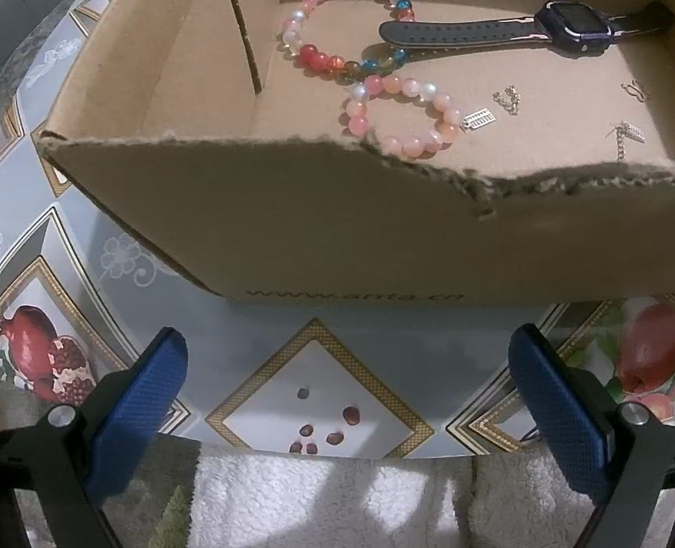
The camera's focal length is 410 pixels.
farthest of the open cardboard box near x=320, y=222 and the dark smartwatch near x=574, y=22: The dark smartwatch
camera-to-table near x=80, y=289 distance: 7 in
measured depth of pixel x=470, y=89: 7 in
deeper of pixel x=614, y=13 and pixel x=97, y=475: Pixel x=614, y=13
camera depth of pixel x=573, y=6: 7 in
